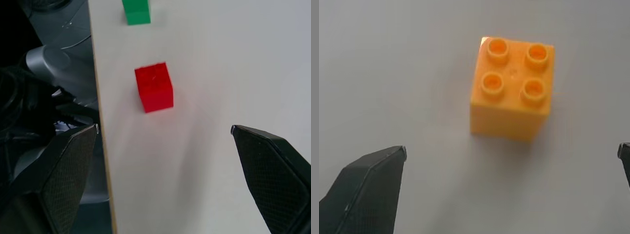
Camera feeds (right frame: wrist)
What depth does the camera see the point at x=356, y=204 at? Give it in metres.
0.064 m
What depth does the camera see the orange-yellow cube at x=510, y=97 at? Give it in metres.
0.121 m
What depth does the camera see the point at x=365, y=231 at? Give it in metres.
0.067 m
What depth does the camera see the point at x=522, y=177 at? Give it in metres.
0.141 m
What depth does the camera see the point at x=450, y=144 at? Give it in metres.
0.149 m
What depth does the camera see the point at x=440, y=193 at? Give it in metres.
0.140 m
